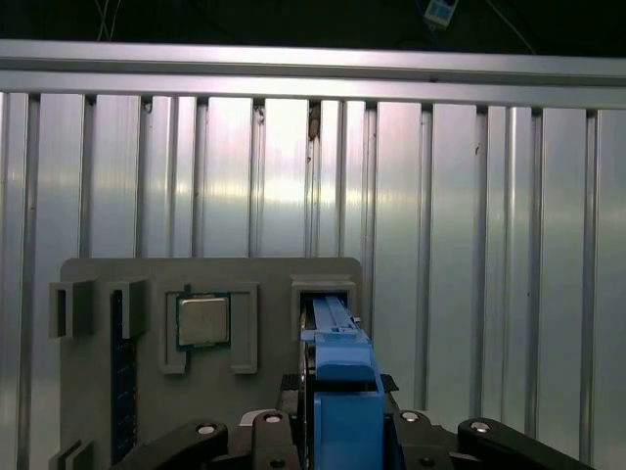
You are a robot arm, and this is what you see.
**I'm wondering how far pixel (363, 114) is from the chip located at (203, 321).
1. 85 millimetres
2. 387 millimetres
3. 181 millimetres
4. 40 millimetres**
3

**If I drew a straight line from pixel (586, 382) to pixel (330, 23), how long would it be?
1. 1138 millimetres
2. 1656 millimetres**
1

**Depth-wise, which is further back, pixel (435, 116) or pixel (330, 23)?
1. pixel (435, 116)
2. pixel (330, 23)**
2

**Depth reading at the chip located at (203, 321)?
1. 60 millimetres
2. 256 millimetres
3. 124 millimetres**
2

